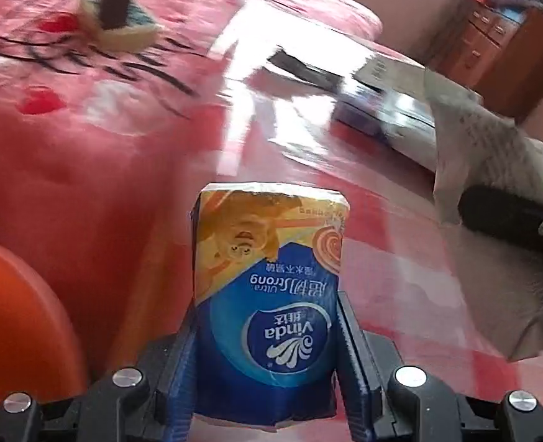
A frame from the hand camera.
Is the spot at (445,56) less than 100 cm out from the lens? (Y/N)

N

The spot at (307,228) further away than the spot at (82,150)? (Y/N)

N

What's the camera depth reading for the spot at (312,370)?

about 9.8 cm

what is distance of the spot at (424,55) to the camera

about 235.5 cm

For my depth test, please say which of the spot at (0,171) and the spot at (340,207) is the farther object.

the spot at (0,171)

